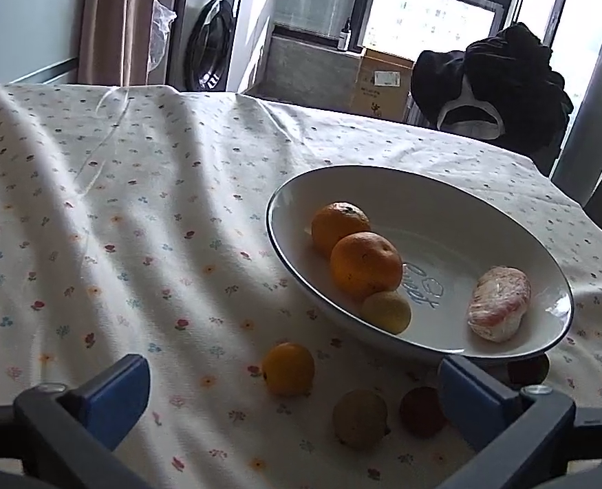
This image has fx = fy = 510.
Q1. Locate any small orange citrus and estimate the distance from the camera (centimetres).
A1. (287, 367), 23.7cm

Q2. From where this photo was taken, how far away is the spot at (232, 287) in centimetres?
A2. 29.9cm

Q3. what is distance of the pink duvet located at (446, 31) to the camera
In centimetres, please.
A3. no pink duvet in view

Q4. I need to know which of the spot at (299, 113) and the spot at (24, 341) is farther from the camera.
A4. the spot at (299, 113)

